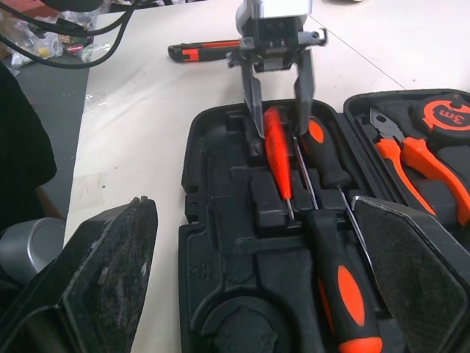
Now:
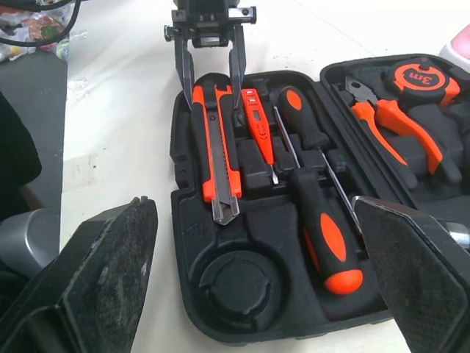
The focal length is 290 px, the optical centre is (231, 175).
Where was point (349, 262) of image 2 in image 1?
[368, 326]
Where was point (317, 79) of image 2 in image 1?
[340, 111]
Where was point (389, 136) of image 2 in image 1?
[416, 179]
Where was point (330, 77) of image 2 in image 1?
[354, 109]
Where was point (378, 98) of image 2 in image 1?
[405, 136]
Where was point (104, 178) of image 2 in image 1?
[113, 200]
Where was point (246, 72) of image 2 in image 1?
[266, 96]
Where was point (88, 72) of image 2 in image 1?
[107, 86]
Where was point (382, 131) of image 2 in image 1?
[409, 173]
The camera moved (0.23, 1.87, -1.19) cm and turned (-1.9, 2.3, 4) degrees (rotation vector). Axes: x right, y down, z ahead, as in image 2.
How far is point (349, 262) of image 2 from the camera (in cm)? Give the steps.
Match in image 1: (368, 326)
Lens distortion: small
Without the rotation = (368, 326) rotated by (1.9, -2.3, -4) degrees = (361, 302)
Shift in y = 302 - 262 = 40 px
Pixels from centre = 302 - 175 = 127 px
Depth = (focal length * move down - pixels from centre * move ahead) / shift = (290 * 1.87 - 127 * (-1.19)) / 40 = (542.3 - (-151.13)) / 40 = 693.43 / 40 = 17.3 cm
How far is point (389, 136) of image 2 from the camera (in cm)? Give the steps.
Match in image 1: (416, 179)
Lens distortion: small
Without the rotation = (416, 179) rotated by (1.9, -2.3, -4) degrees = (400, 157)
Shift in y = 157 - 136 = 21 px
Pixels from centre = 157 - 175 = -18 px
Depth = (focal length * move down - pixels from centre * move ahead) / shift = (290 * 1.87 - (-18) * (-1.19)) / 21 = (542.3 - 21.42) / 21 = 520.88 / 21 = 24.8 cm
